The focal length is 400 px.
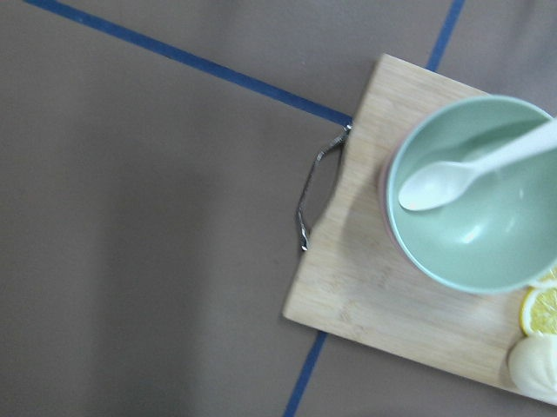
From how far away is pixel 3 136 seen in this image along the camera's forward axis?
33.2 centimetres

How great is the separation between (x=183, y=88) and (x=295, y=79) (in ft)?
0.309

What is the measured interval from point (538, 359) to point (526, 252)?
0.364 ft

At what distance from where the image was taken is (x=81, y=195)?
33.9 centimetres

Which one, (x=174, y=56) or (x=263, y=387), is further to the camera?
(x=263, y=387)

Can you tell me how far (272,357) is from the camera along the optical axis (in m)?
0.359

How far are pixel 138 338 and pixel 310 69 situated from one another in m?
0.275

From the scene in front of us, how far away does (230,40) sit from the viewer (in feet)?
1.097

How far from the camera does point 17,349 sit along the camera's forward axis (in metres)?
0.347

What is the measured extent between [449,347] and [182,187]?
0.898ft

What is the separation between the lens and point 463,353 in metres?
0.359

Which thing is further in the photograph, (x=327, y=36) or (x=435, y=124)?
(x=327, y=36)

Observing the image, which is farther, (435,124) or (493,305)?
(493,305)

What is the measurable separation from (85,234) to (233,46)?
0.664 ft

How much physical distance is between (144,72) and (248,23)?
96 millimetres

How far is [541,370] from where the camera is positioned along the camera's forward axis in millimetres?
332

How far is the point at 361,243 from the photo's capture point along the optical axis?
343 mm

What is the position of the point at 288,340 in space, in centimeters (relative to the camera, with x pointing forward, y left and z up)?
(35.8, -0.8, -11.9)

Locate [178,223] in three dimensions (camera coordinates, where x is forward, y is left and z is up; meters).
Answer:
(0.345, 0.086, -0.014)

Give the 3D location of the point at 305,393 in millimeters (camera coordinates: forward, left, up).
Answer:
(363, -24, -169)

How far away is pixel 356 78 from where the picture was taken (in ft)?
1.119
